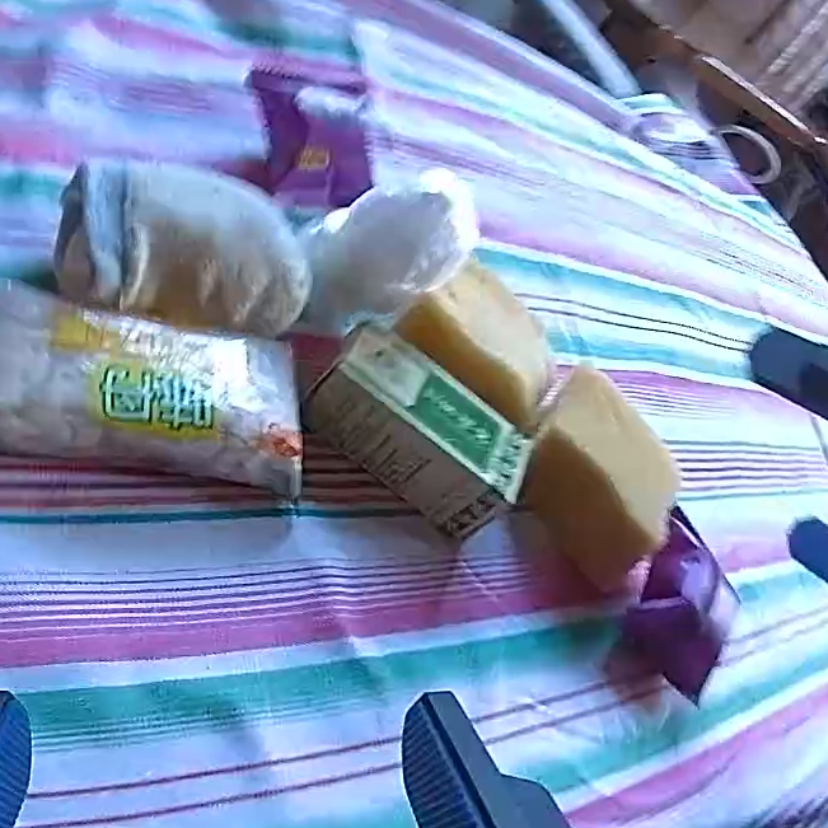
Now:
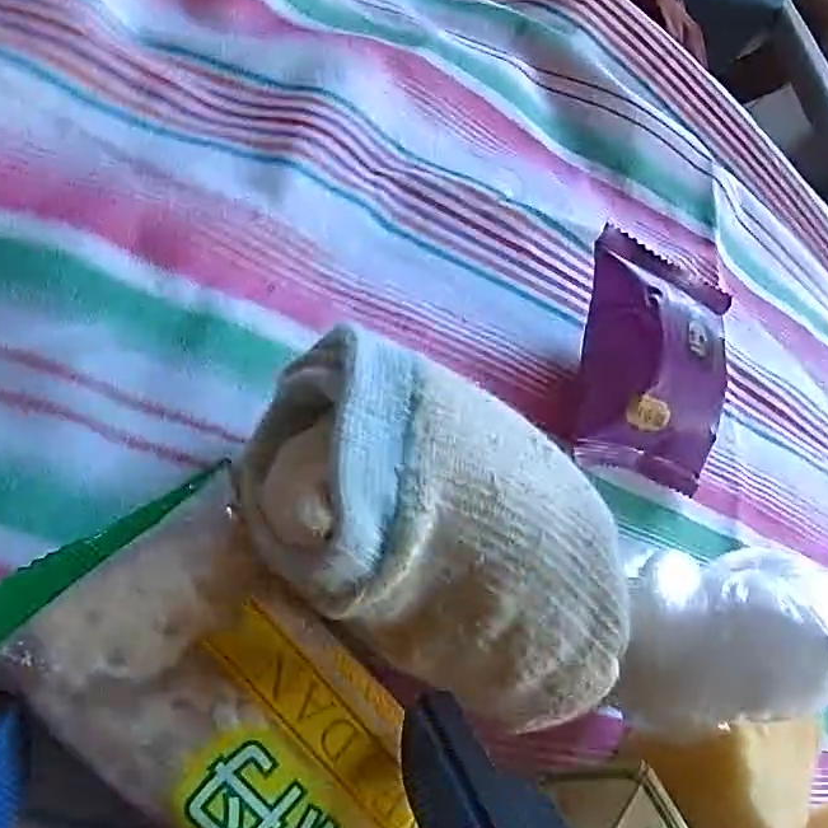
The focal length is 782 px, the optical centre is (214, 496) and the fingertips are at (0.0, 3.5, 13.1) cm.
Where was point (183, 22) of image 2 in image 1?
out of view
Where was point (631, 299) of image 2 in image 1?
[280, 105]
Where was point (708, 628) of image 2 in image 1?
[357, 231]
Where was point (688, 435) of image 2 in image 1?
[350, 170]
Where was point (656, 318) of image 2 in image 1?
[298, 108]
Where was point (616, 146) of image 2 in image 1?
[269, 29]
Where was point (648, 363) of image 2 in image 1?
[301, 134]
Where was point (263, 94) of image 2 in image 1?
[23, 59]
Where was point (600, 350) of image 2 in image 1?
[275, 142]
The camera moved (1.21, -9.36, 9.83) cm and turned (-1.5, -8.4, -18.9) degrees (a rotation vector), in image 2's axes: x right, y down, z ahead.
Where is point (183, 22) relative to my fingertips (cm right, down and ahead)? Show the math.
Match in image 1: out of view, so can't triangulate
Depth by eye ≈ 18.3 cm
Right of the camera ≈ -0.8 cm
Down from the camera ≈ -12.8 cm
From the fingertips = (right, down, depth) - fingertips = (-0.8, -12.8, 18.3) - (0.0, 3.5, 13.1) = (-0.8, -16.3, 5.2) cm
Between the fingers? no
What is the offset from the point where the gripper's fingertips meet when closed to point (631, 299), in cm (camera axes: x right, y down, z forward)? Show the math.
Match in image 1: (280, 105)
Lens distortion: too large to triangulate
Depth by eye ≈ 17.8 cm
Right of the camera ≈ 10.8 cm
Down from the camera ≈ -5.1 cm
From the fingertips = (right, down, depth) - fingertips = (10.8, -5.1, 17.8) - (0.0, 3.5, 13.1) = (10.8, -8.6, 4.7) cm
Between the fingers? no
